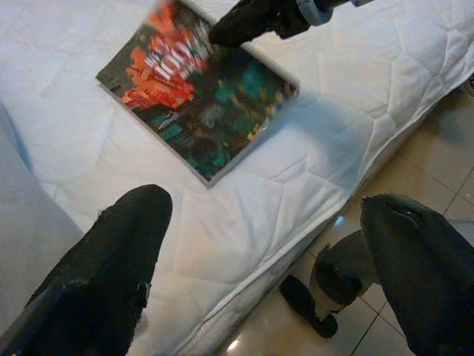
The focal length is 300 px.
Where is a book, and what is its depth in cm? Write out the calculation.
Location: (197, 111)
Opposite edges: (155, 133), (228, 48)
Apparent span = √((228 - 155)² + (133 - 48)²) = 112 px
Actual span ≈ 13.0 cm
Depth = focal length × actual span / apparent span = 300 × 13.0 / 112 = 34.8 cm
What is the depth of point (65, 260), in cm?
6.3
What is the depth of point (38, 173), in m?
0.311
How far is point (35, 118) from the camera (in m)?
0.347
